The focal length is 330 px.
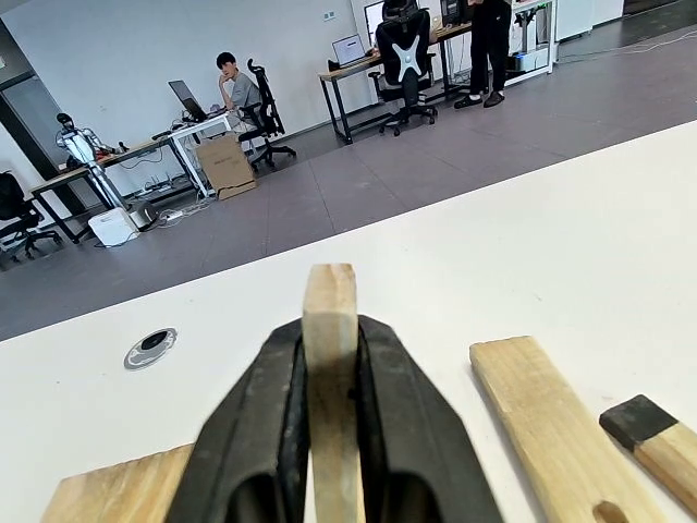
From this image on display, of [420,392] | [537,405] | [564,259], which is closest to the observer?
[420,392]

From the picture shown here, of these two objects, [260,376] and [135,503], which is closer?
[260,376]

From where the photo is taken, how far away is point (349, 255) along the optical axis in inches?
14.95

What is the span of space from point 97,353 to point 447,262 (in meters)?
0.395

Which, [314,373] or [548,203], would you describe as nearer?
[314,373]

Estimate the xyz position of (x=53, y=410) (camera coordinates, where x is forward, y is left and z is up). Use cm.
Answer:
(32.1, 28.2, -11.6)

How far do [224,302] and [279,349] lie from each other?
0.324m

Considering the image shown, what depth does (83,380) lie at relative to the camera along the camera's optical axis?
34.3cm

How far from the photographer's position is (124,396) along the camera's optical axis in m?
0.306

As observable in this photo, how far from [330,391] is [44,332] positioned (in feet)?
1.844

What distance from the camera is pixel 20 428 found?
314 millimetres

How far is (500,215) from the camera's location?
13.90 inches

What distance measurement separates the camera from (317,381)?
0.254 feet

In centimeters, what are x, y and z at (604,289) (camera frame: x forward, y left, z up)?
(24.1, -19.1, 0.2)

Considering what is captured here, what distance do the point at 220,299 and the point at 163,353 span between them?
0.082 metres

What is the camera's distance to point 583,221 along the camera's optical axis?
304 millimetres

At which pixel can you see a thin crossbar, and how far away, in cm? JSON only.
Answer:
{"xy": [330, 349], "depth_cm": 7.5}

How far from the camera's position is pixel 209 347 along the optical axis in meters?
0.325
